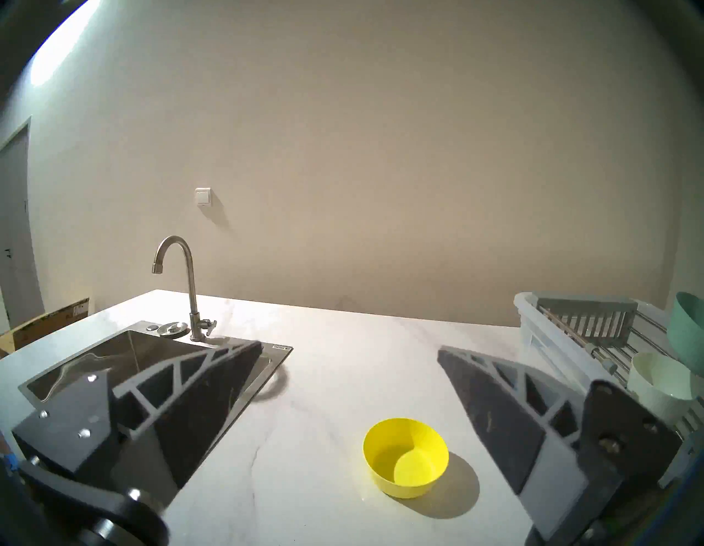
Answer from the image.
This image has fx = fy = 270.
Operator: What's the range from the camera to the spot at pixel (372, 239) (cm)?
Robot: About 110.8 centimetres.
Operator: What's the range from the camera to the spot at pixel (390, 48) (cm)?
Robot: About 90.9 centimetres.
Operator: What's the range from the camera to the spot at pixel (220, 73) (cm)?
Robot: About 102.0 centimetres.
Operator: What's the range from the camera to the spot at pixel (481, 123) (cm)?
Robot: About 93.2 centimetres.
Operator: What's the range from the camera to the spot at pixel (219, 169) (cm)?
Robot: About 113.2 centimetres.
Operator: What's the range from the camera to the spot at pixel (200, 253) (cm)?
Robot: About 125.2 centimetres.
